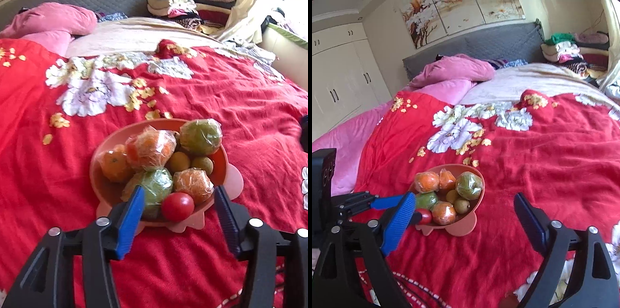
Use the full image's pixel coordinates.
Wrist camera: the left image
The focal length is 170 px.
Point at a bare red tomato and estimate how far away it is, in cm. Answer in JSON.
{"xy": [177, 207], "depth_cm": 13.9}
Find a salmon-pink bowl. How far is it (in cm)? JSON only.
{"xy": [223, 162], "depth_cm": 19.0}
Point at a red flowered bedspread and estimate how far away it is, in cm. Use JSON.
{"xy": [247, 105], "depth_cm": 29.8}
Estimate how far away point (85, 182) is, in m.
0.160
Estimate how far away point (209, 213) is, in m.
0.165
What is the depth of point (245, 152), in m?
0.215
